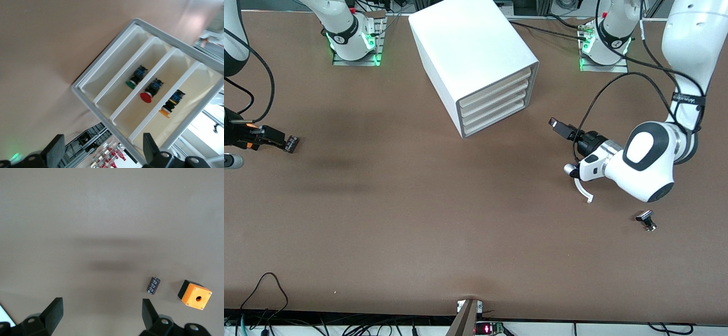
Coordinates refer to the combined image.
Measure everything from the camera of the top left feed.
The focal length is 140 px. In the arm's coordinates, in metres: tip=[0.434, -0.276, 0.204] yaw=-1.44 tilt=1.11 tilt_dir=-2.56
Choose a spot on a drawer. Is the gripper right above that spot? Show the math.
Drawer: pixel (196, 94)
Spot straight below the gripper: (30, 46)
Offset right in the picture ≈ 0.326 m
Offset up in the picture ≈ -0.228 m
Picture right, in the arm's axes = (cos(yaw), sin(yaw)) = (cos(-1.44), sin(-1.44)) = (0.130, -0.991)
Picture up, in the arm's axes = (-sin(yaw), cos(yaw)) = (0.991, 0.130)
Move = offset right * picture right + offset up * picture up = 0.326 * (0.130, -0.991) + (-0.228) * (0.991, 0.130) = (-0.184, -0.353) m
Goal = tip + move = (0.434, -0.276) + (-0.184, -0.353) = (0.250, -0.629) m
Length of the move = sqrt((-0.184)^2 + (-0.353)^2) = 0.398 m
Lined up (within 0.02 m)? 0.398 >= 0.02, so no
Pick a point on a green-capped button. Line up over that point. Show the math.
Green-capped button: pixel (134, 78)
Spot straight below the gripper: (30, 46)
Offset right in the picture ≈ 0.198 m
Offset up in the picture ≈ -0.186 m
Picture right, in the arm's axes = (cos(yaw), sin(yaw)) = (cos(-1.44), sin(-1.44)) = (0.130, -0.991)
Picture up, in the arm's axes = (-sin(yaw), cos(yaw)) = (0.991, 0.130)
Move = offset right * picture right + offset up * picture up = 0.198 * (0.130, -0.991) + (-0.186) * (0.991, 0.130) = (-0.159, -0.220) m
Goal = tip + move = (0.434, -0.276) + (-0.159, -0.220) = (0.275, -0.496) m
Length of the move = sqrt((-0.159)^2 + (-0.220)^2) = 0.271 m
Lined up already (within 0.02 m)? 0.271 >= 0.02, so no
